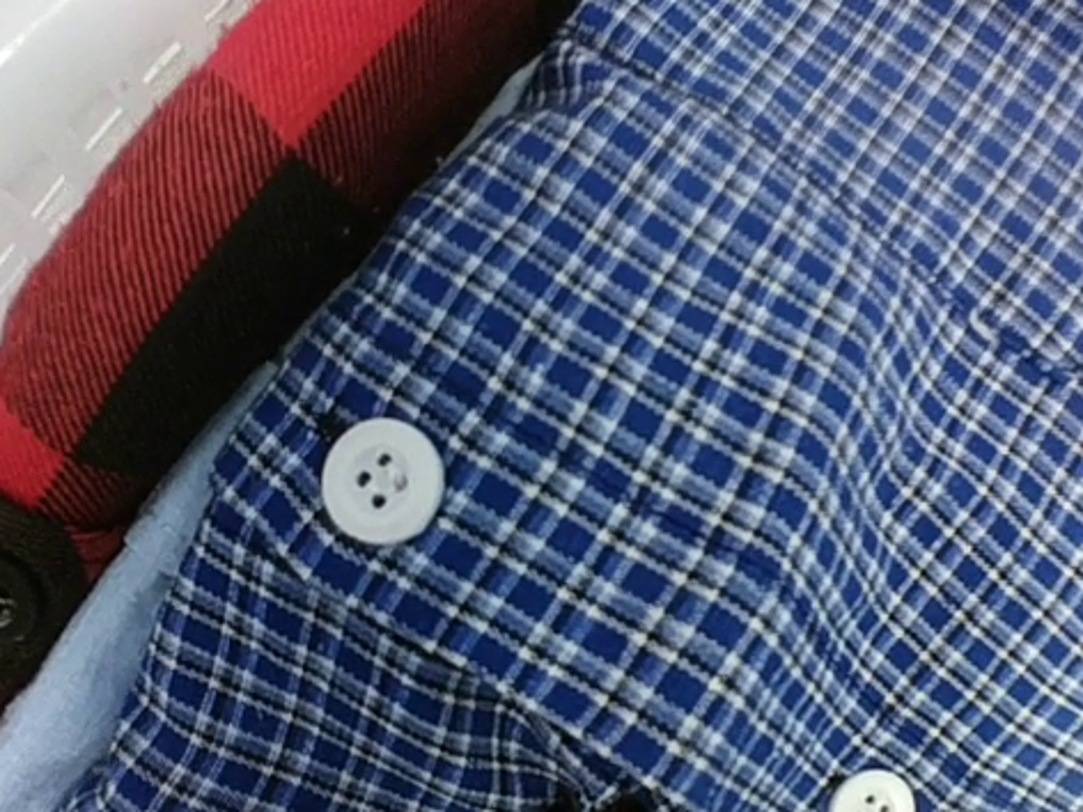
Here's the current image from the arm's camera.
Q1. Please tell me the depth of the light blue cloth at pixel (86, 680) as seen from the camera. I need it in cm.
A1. 7.7 centimeters

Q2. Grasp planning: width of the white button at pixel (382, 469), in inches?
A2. 0.5 inches

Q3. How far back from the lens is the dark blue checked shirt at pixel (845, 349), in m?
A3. 0.090 meters

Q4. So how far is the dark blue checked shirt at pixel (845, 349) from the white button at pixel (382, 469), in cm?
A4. 5.5 centimeters

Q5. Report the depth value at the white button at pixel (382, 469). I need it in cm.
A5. 7.9 centimeters

